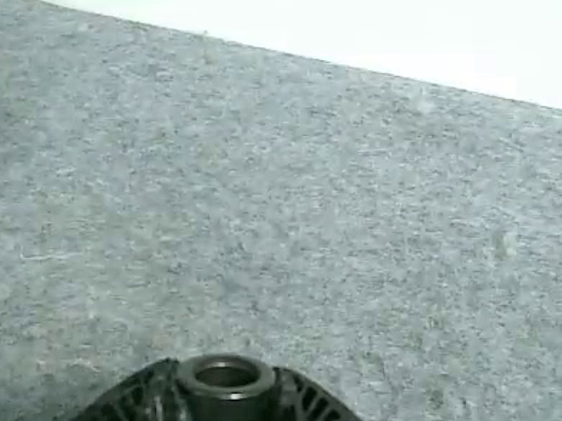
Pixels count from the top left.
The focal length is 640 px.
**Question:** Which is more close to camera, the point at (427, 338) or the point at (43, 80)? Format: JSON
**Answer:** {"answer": "point at (427, 338)"}

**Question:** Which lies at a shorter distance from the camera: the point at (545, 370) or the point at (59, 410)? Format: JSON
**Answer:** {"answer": "point at (59, 410)"}

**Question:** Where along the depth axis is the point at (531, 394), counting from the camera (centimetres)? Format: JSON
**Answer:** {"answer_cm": 23}

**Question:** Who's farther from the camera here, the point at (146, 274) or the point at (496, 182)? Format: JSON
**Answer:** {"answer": "point at (496, 182)"}

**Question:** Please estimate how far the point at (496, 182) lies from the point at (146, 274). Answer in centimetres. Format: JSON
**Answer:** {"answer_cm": 19}

